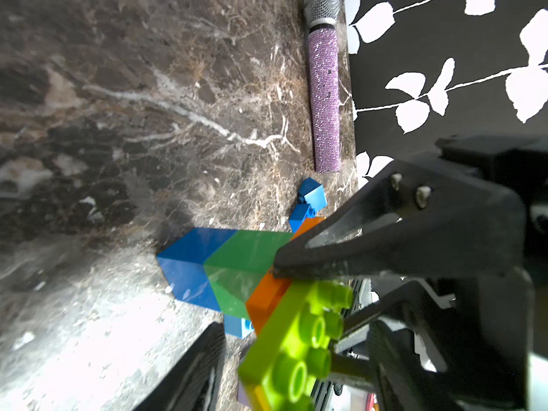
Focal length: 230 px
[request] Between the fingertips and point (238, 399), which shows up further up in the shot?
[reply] The fingertips
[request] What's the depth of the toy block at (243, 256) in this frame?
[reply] Approximately 11.8 cm
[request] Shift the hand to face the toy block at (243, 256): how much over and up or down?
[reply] 2.5 cm left, 1.0 cm up
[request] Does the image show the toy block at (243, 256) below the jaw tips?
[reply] No
